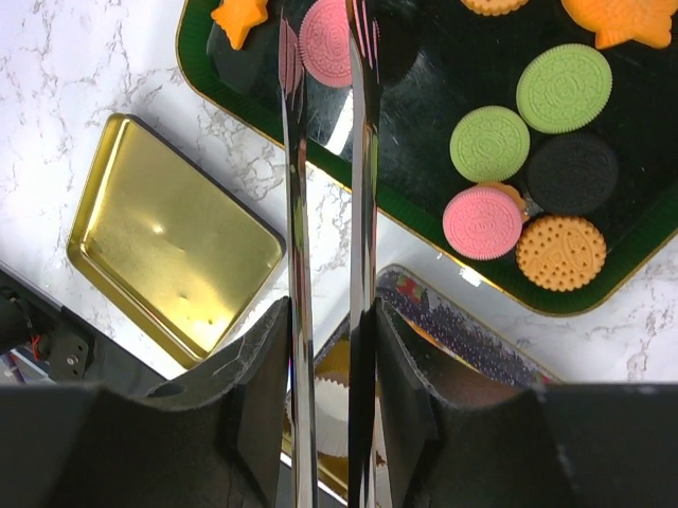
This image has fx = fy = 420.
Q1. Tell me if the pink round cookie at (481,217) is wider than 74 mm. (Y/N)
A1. N

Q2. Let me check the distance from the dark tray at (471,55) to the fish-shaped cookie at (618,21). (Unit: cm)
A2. 7.0

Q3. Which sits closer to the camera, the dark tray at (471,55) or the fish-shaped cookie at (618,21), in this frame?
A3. fish-shaped cookie

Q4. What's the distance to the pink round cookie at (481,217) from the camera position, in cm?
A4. 24.1

